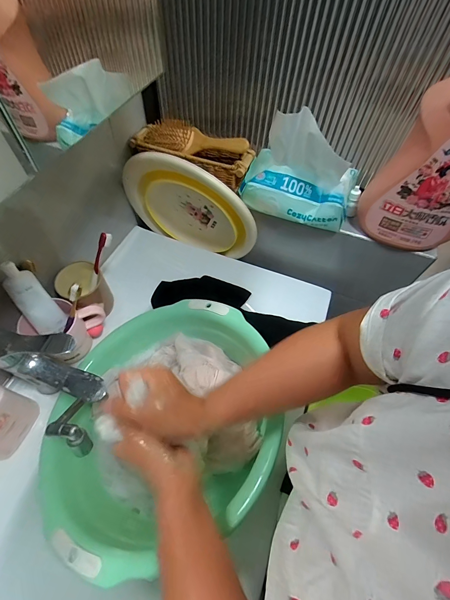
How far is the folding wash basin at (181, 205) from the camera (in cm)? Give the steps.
Edges: (121, 178), (256, 228)
Actual size across the view ≈ 29.9 cm
Apparent size = √((256 − 121)² + (228 − 178)²) = 144 px
Focal length ≈ 290 px
Distance from the camera = focal length × actual size / apparent size = 290 × 29.9 / 144 = 60.2 cm
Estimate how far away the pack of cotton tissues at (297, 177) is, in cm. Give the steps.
Edges: (305, 106), (274, 217)
Actual size across the view ≈ 20.3 cm
Apparent size = √((305 − 274)² + (217 − 106)²) = 115 px
Distance from the camera = focal length × actual size / apparent size = 290 × 20.3 / 115 = 51.2 cm
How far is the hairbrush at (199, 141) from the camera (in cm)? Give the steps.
Edges: (145, 128), (245, 152)
Actual size across the view ≈ 19.9 cm
Apparent size = √((245 − 145)² + (152 − 128)²) = 103 px
Distance from the camera = focal length × actual size / apparent size = 290 × 19.9 / 103 = 56.0 cm
